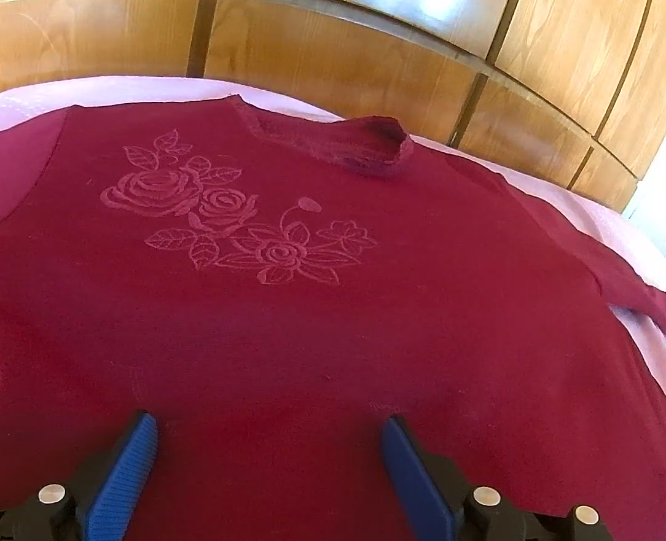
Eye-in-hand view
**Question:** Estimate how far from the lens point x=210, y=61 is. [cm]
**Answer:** 37.1

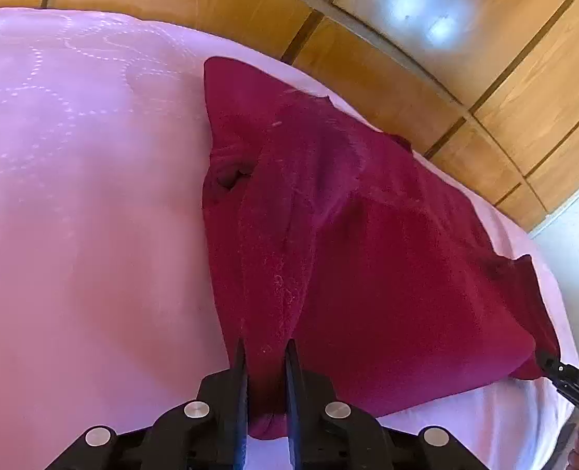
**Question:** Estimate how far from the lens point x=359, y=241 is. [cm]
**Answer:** 20.6

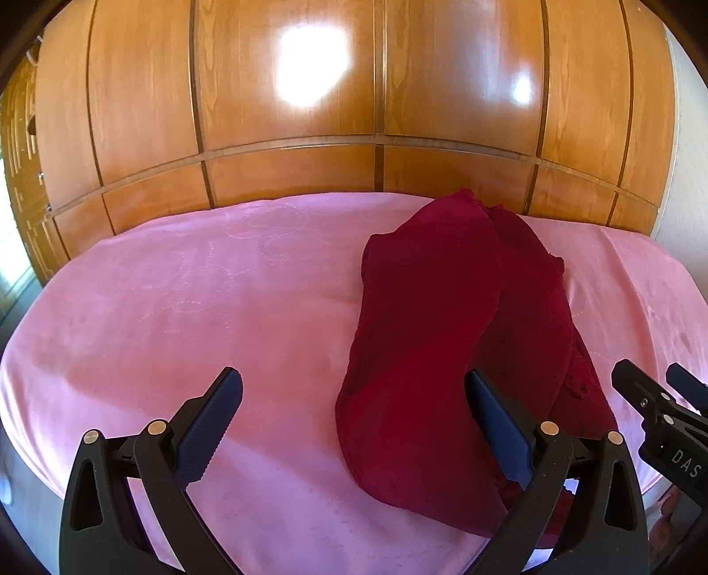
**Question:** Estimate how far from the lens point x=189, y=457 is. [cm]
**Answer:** 6.0

